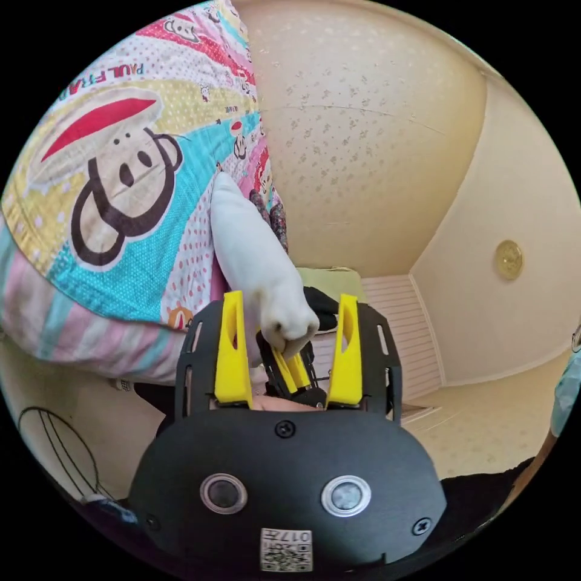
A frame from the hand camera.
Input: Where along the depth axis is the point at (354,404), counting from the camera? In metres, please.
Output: 0.060m
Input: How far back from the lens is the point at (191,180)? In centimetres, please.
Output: 19.5cm
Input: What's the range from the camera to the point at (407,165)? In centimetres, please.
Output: 109.8cm
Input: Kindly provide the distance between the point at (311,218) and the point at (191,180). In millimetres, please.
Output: 1625mm
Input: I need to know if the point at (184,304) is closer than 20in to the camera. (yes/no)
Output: yes
